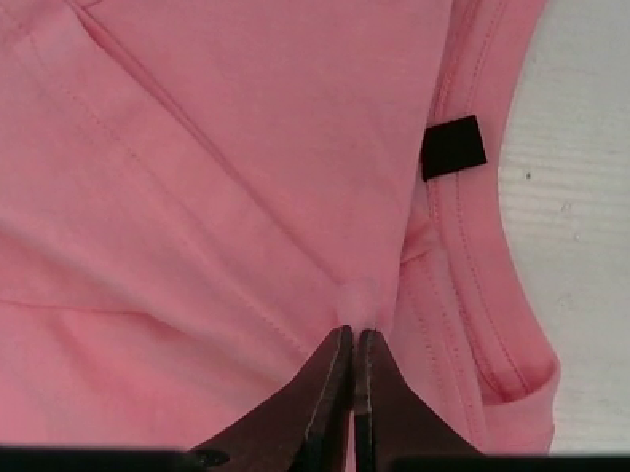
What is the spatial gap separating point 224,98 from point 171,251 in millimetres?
51

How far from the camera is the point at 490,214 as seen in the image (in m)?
0.197

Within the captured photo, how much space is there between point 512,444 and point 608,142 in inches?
4.03

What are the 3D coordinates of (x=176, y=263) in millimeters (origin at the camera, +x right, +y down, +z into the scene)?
(-42, 9, 197)

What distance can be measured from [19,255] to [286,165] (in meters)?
0.094

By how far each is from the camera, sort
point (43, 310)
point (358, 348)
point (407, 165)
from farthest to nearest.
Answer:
point (43, 310) > point (407, 165) > point (358, 348)

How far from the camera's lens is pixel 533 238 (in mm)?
199

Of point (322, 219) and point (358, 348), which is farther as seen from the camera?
point (322, 219)

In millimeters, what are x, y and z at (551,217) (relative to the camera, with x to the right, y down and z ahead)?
(77, -6, 198)

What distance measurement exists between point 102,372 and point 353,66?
0.129m

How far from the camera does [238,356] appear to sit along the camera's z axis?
0.197 metres

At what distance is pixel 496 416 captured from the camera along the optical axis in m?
0.190

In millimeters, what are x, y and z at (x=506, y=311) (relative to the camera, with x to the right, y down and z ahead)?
(61, 24, 194)

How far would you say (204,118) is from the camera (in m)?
0.203

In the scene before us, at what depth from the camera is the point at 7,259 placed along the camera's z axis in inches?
8.52

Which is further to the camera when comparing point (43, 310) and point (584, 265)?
point (43, 310)

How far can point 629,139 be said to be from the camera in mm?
195

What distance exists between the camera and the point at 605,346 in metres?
0.195

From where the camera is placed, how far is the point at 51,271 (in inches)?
8.43

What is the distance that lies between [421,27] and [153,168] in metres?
0.093

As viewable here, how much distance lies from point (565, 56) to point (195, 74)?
0.388ft

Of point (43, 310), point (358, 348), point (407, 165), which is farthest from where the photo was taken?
point (43, 310)

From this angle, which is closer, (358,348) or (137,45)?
(358,348)
